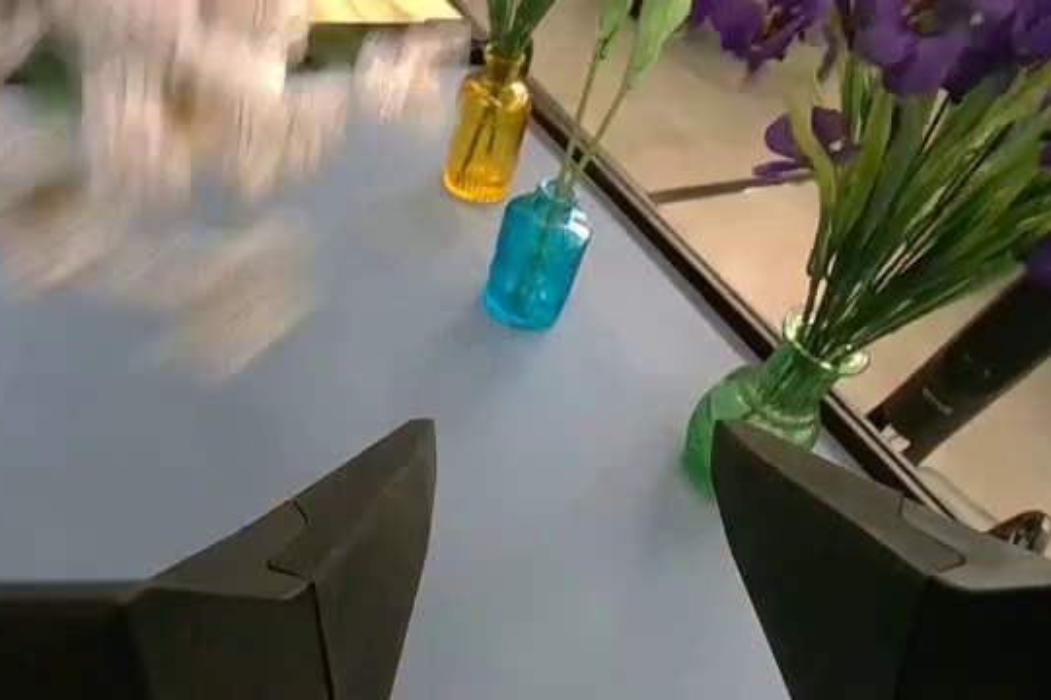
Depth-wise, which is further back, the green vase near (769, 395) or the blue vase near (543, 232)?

the blue vase

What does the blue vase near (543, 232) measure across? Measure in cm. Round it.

approx. 6 cm

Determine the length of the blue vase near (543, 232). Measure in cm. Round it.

approx. 11 cm

